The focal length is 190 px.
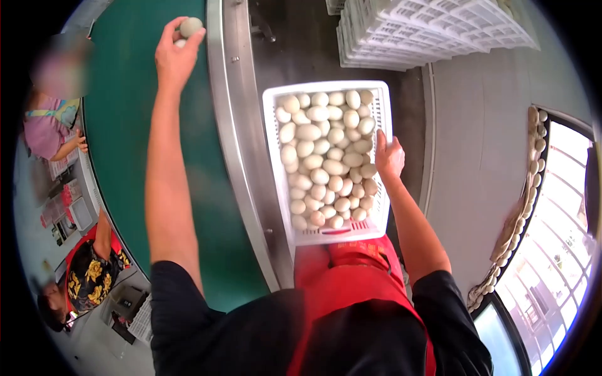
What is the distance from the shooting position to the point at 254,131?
1.873ft

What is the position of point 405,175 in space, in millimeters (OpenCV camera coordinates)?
(799, -131, 1415)

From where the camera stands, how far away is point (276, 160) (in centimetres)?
51.8

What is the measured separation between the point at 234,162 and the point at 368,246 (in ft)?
1.571

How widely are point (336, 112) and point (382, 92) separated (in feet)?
0.454

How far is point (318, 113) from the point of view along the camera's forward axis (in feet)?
1.596

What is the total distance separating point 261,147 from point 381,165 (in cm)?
36.1

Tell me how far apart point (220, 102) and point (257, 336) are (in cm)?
41.3

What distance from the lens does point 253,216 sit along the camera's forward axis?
45.2cm

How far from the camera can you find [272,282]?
21.43 inches

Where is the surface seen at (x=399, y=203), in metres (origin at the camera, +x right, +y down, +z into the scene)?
(0.218, 0.029, 0.418)

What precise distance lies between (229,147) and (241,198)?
0.124 m

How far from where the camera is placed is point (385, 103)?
431 millimetres

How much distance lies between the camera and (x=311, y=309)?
25.6 cm

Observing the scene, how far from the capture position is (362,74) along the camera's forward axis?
103.0 cm

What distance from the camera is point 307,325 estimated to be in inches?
8.56

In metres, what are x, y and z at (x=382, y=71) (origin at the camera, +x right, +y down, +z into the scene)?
(0.502, -0.793, 1.024)

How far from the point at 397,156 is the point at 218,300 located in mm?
863
